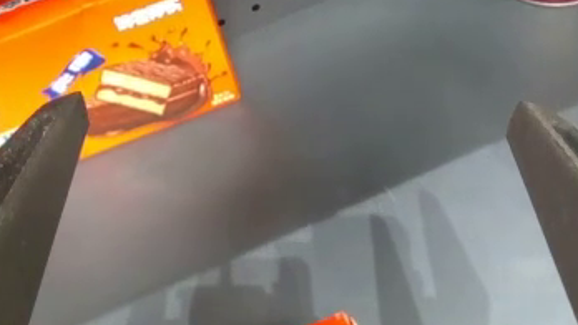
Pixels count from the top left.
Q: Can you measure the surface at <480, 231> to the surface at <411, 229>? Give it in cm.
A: I'd say 3.3 cm.
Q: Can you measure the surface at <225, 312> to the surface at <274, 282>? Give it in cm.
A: I'd say 2.9 cm.
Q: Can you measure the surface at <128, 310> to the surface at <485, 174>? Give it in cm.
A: I'd say 19.9 cm.
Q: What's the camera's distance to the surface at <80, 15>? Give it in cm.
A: I'd estimate 26.5 cm.
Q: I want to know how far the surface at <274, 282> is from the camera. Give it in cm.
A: Approximately 27.8 cm.
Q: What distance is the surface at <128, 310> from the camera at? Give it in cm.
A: The surface at <128, 310> sits about 28.0 cm away.
